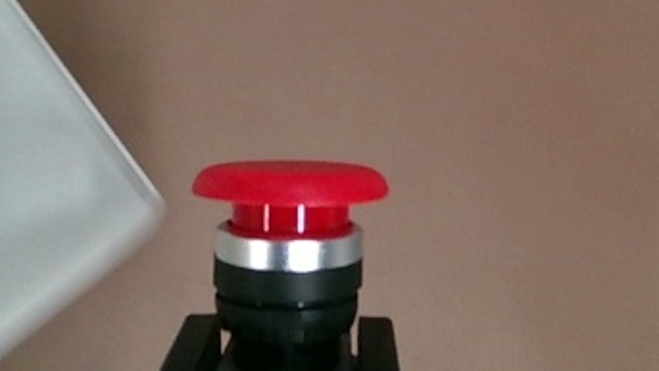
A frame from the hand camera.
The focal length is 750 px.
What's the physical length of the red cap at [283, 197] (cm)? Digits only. 3
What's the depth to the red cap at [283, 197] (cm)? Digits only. 14
